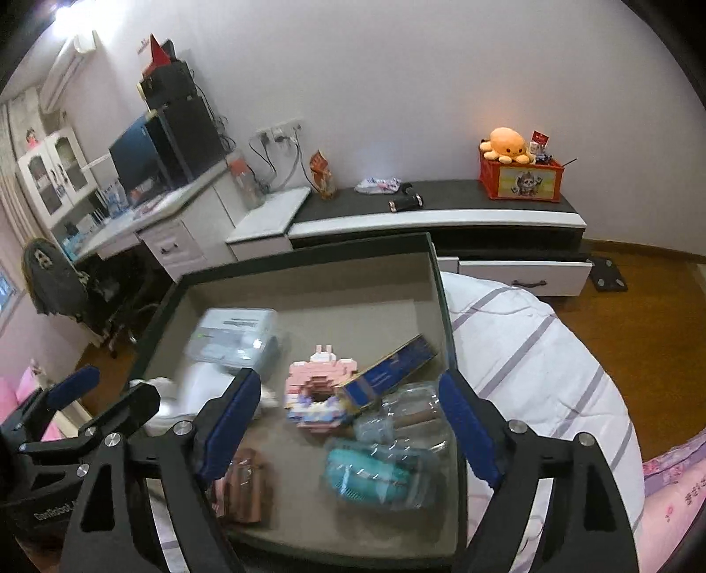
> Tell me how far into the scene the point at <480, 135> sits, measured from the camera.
89.1cm.
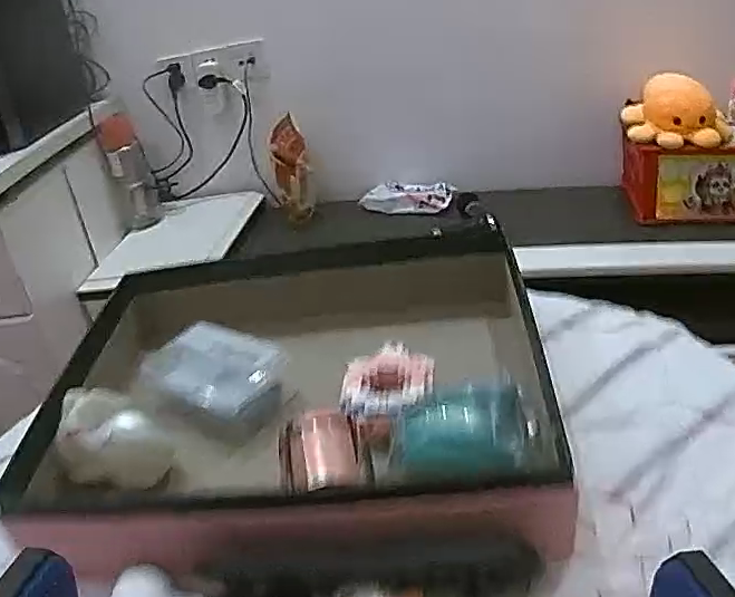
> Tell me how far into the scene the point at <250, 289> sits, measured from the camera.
49.1cm.
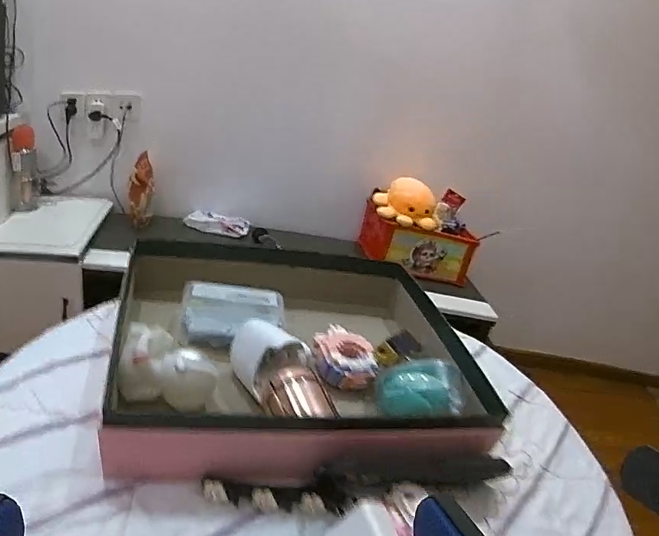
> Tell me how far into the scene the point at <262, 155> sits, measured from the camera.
141.7cm.
